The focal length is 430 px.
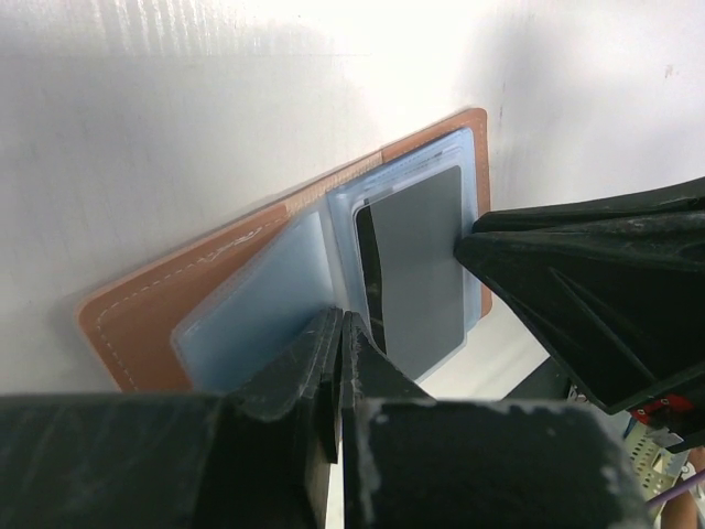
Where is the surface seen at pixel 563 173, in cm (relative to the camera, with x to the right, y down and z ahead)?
(12.3, -5.3, 25.0)

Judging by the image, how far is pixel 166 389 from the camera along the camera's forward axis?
0.120 meters

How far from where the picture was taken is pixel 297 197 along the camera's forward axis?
0.131 meters

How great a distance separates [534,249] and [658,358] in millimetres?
52

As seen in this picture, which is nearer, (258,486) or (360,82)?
(258,486)

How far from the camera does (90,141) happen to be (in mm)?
93

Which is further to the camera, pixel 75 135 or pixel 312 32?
pixel 312 32

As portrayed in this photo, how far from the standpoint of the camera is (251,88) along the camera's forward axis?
0.112 meters

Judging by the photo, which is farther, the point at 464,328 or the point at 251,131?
the point at 464,328

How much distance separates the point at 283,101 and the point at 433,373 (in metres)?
0.152

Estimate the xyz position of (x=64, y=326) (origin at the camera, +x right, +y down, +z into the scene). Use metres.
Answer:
(-0.068, 0.015, 0.101)

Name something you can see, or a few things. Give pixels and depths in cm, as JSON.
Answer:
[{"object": "silver-grey credit card", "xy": [423, 265], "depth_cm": 16.7}]

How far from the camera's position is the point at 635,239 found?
133 millimetres

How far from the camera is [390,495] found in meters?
0.029

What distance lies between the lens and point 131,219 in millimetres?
103

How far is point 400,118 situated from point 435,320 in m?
0.087

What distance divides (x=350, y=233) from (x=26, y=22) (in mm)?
91

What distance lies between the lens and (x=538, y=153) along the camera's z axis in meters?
0.222
